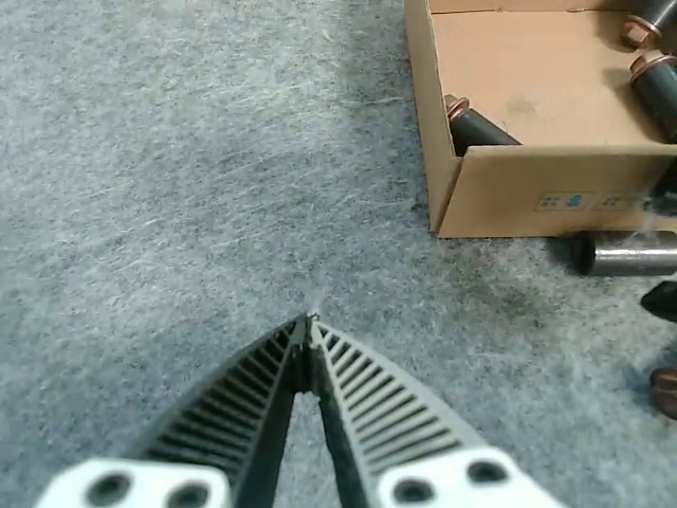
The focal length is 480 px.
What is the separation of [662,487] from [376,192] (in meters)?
0.149

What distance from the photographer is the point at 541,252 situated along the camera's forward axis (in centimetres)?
19.7

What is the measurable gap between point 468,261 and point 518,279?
2.1cm

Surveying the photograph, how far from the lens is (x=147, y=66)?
0.256 meters

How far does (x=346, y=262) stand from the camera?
197 millimetres

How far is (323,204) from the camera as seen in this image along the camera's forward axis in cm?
21.1

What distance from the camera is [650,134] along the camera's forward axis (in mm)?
222

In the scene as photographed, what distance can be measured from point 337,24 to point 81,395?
0.727 feet

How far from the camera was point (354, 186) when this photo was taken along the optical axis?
21.5cm

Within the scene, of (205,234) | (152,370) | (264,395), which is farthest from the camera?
(205,234)

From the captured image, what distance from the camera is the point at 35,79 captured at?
0.833 feet

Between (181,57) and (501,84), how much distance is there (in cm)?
16.8

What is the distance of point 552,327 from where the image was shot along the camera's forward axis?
182 mm

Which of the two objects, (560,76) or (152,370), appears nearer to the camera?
(152,370)

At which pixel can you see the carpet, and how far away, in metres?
(160, 159), 0.226 metres

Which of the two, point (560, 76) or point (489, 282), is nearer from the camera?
point (489, 282)

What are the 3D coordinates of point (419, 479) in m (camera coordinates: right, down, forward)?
(0.012, 0.034, 0.072)

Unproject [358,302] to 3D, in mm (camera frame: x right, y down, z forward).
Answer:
(8, 19, 189)
